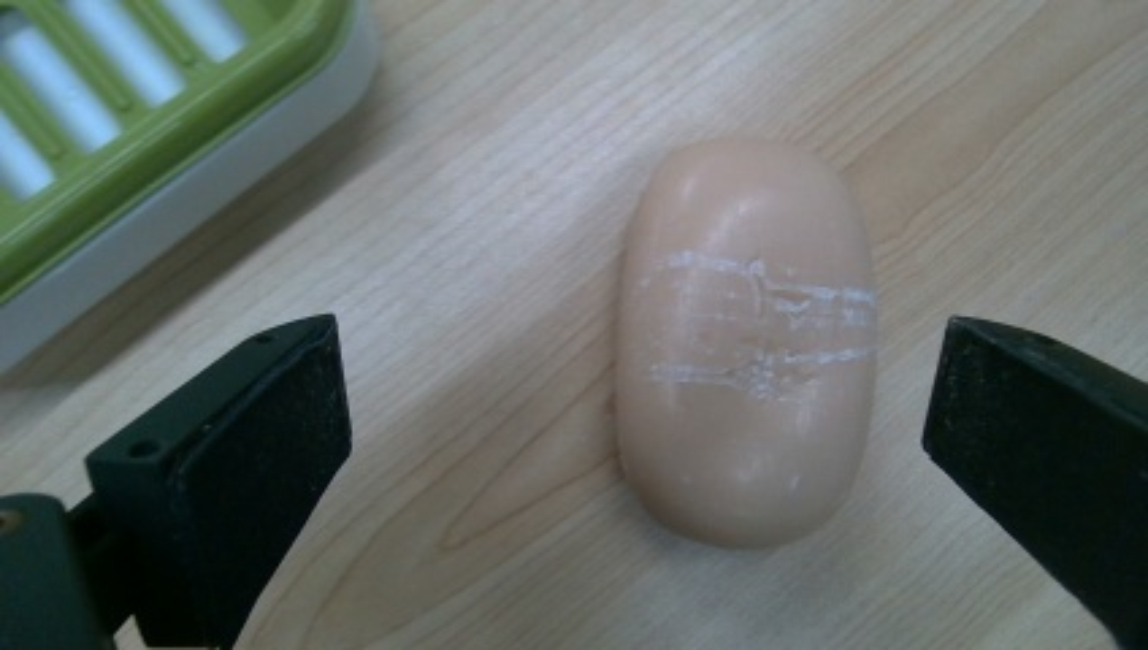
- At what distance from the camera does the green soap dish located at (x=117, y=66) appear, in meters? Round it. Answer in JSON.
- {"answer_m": 0.14}
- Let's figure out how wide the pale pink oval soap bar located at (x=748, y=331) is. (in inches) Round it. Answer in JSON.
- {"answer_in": 2}
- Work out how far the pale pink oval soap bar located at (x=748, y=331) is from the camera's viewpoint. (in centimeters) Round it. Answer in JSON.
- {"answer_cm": 12}
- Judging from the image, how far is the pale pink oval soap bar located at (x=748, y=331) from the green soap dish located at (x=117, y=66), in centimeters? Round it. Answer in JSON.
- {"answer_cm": 16}
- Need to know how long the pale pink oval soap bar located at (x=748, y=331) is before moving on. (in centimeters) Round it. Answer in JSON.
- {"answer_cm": 9}
